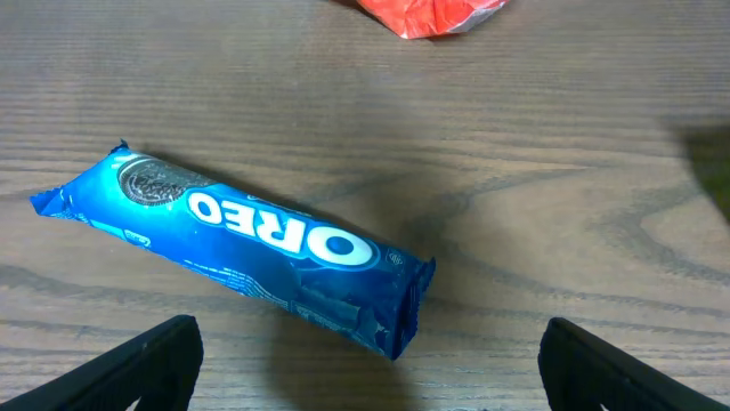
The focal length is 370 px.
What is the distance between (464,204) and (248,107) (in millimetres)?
146

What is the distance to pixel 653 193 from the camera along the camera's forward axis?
21.0 cm

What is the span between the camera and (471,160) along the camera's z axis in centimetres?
21.9

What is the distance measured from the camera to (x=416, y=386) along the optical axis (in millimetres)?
178

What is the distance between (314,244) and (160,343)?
0.087m

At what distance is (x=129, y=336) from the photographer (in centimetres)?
18.8

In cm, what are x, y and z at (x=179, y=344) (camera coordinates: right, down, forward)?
(-4.4, 3.3, 8.7)

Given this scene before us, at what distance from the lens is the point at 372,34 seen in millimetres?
252

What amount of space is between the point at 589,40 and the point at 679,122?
0.252 feet

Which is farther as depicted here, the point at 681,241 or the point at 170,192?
the point at 681,241

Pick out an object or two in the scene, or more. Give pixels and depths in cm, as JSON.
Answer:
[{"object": "blue Oreo packet", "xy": [238, 233], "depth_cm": 16.4}]

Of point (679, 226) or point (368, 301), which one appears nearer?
point (368, 301)

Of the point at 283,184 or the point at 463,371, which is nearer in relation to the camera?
the point at 463,371

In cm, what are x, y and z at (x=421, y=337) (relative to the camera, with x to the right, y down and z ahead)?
(2.7, 6.6, 18.6)

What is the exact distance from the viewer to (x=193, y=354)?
0.094m

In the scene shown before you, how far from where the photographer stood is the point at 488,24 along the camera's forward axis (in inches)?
9.98

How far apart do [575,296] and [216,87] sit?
245mm

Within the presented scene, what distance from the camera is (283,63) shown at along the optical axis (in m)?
0.245
